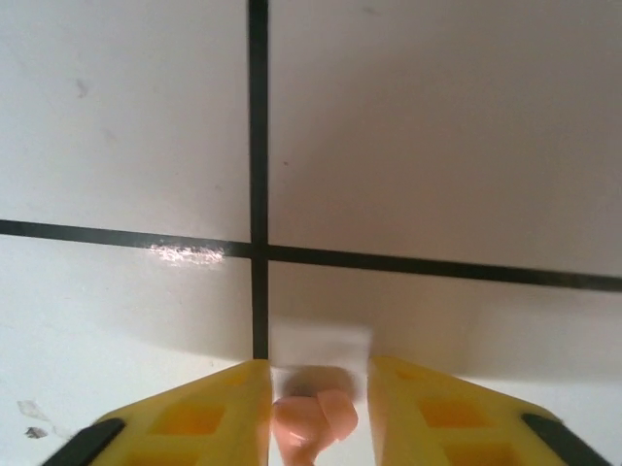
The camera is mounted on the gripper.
Measured at the fingertips, my distance to the small stemmed coral-pink plastic earbud is 1 centimetre.
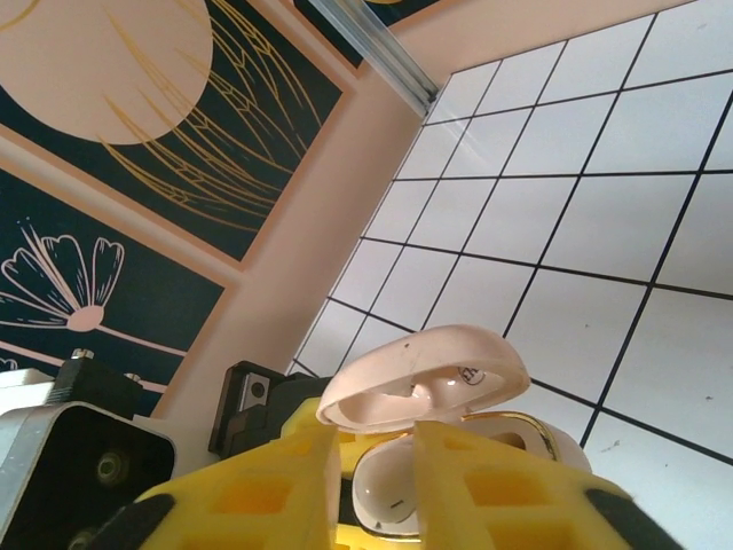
Measured at the fingertips, my distance to the case lid is 2 centimetres.
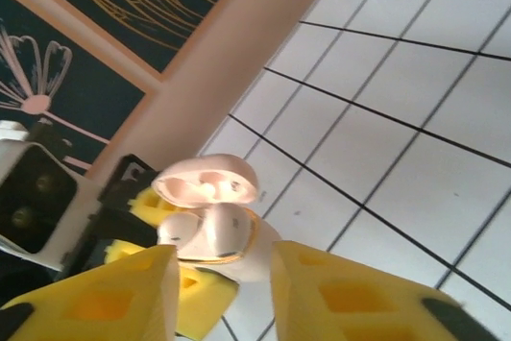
Measured at the fingertips, my distance to the case lid is 6 centimetres.
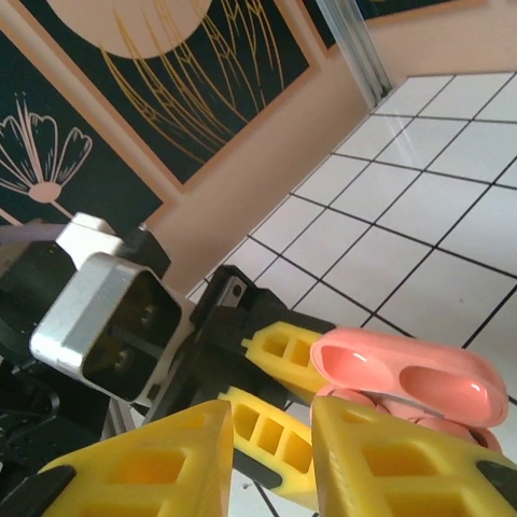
Measured at the fingertips, my distance to the pink charging case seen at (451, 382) is 6 centimetres.
